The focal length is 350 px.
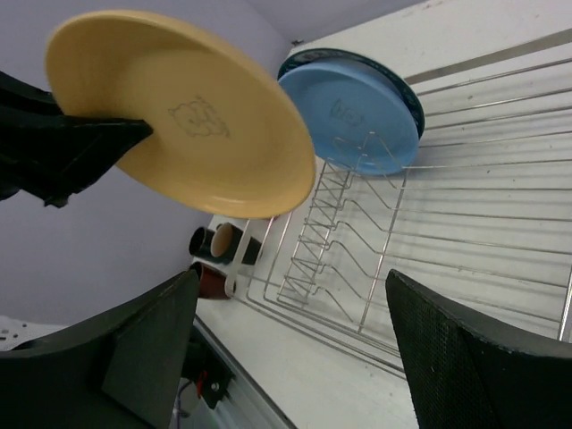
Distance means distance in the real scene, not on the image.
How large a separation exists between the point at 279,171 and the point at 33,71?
0.683 meters

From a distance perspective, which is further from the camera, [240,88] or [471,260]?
[471,260]

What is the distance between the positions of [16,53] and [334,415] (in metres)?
0.821

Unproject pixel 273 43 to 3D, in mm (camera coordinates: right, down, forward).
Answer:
(-54, -475, 939)

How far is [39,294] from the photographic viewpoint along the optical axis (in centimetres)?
74.5

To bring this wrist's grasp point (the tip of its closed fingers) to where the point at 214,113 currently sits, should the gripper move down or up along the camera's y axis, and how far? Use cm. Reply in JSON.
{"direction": "up", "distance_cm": 9.0}

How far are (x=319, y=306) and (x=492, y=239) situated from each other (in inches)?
9.69

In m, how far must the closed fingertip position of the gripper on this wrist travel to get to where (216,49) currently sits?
0.117

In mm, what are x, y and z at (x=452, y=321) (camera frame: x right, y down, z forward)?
(39, 25, 85)

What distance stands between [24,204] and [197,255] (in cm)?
36.6

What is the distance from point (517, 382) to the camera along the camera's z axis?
0.183 feet

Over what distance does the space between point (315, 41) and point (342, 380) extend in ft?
2.532

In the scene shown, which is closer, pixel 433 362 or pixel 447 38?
pixel 433 362

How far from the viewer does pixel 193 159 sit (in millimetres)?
295

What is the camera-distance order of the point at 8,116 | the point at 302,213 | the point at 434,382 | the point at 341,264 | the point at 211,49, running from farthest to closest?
the point at 302,213 → the point at 341,264 → the point at 8,116 → the point at 211,49 → the point at 434,382

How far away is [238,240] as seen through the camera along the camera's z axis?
0.646 meters

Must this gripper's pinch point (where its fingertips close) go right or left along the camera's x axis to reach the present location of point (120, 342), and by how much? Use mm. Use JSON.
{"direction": "left", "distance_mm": 37}

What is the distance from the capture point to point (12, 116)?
0.244 m

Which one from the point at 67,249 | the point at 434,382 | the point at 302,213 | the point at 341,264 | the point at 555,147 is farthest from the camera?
the point at 67,249

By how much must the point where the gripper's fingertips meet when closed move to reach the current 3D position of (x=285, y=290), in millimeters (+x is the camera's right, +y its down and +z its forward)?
(-11, 98, 428)

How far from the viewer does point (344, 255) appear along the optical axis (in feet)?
1.675

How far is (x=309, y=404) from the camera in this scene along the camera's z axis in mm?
456

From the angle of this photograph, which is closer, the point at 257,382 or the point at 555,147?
the point at 555,147

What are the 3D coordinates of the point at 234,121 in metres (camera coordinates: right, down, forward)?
(-0.040, -0.067, 0.239)

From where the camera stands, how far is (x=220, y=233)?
2.149 ft

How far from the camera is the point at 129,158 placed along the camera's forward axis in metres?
0.303

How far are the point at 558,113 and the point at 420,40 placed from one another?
283 millimetres
